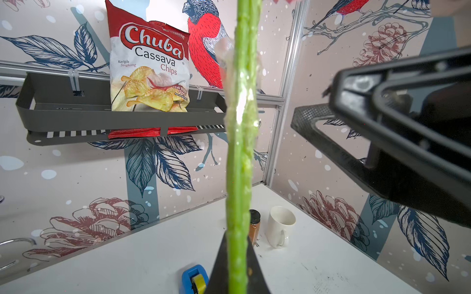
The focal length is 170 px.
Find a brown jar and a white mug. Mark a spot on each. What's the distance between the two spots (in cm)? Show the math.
Brown jar: at (255, 231), depth ≈ 49.2 cm
White mug: at (280, 238), depth ≈ 49.9 cm
Offset in the image plane ≈ 7.9 cm
Depth offset = 49.9 - 49.2 = 0.7 cm
Straight-line distance = sqrt(offset in the image plane^2 + depth offset^2) = sqrt(7.9^2 + 0.7^2) = 7.9 cm
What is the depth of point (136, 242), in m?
0.482
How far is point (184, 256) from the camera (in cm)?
46.3
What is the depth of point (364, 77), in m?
0.061
